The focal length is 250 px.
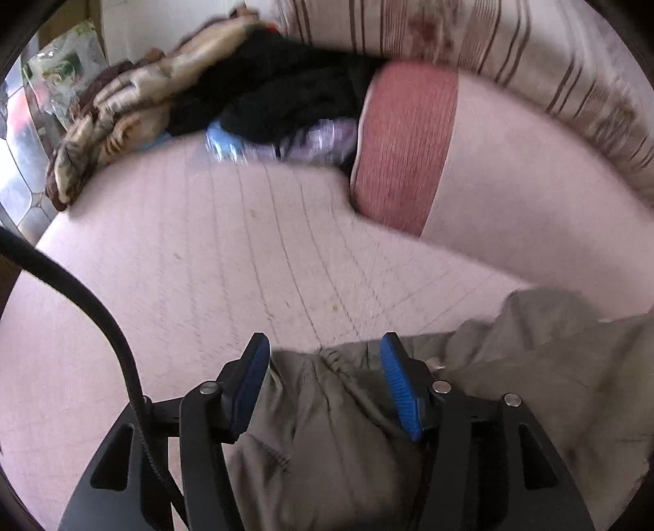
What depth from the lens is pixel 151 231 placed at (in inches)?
9.69

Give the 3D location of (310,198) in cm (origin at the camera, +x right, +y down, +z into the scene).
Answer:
(-1.9, -9.2, 29.8)

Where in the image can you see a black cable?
[102,319]

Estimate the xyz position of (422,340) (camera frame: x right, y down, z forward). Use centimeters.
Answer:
(9.2, 6.3, 22.0)

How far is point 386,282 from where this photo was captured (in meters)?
0.256

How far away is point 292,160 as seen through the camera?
30.9 cm

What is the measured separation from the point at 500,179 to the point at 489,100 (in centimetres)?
9.9

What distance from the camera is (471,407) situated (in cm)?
6.3

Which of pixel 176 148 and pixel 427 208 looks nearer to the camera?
pixel 427 208

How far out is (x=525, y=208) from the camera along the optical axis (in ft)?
0.710

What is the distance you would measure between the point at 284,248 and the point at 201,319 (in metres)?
0.109

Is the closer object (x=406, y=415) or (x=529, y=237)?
(x=406, y=415)

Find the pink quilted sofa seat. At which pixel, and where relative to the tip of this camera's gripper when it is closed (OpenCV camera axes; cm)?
[196,253], offset (-13.5, -5.5, 10.7)

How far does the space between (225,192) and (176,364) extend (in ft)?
0.669

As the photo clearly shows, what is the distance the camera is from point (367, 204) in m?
0.301

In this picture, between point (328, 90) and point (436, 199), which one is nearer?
point (436, 199)

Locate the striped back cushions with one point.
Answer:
[552, 61]

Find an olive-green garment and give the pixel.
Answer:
(327, 429)

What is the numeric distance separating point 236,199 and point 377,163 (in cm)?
17.2

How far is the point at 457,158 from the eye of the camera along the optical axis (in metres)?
0.220

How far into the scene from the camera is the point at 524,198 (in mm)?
210
